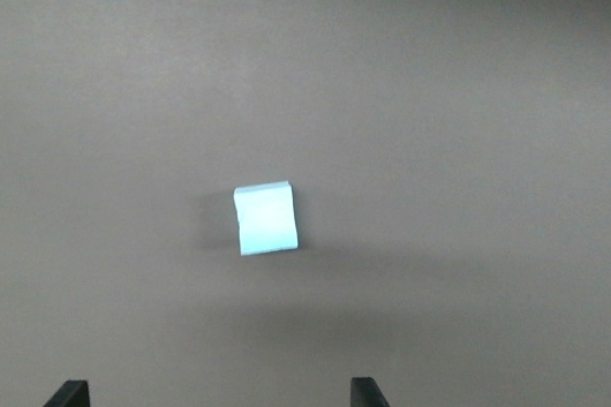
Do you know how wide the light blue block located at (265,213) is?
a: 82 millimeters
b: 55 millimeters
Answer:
b
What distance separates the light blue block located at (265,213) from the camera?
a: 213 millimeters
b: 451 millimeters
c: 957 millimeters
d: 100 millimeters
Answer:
b
